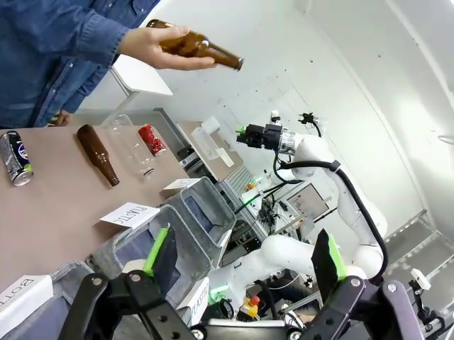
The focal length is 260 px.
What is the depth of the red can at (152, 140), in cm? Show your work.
Real size ≈ 12.4 cm
Edge pixels: (142, 126), (160, 151)
Size in the image = √((160 - 142)² + (151 - 126)²) = 31 px
Distance from the camera = focal length · real size / size in the image = 260 · 12.4 / 31 = 104.0 cm
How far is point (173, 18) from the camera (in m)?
2.076
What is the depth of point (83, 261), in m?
0.462
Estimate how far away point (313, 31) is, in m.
2.863
